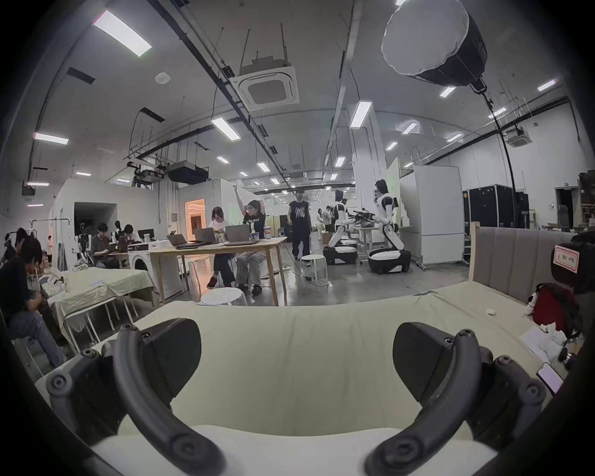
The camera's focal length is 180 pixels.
Q: Say which is nearer to the lens: pixel (301, 277) or pixel (309, 152). Tell me briefly.
A: Pixel (301, 277) sits closer.
Q: Say which is nearer to the lens: pixel (357, 211) or pixel (149, 195). Tell me briefly.
A: Pixel (357, 211) sits closer.
Q: Say which is nearer to the lens: pixel (428, 258) or pixel (338, 110). Tell me briefly.
A: Pixel (428, 258) sits closer.
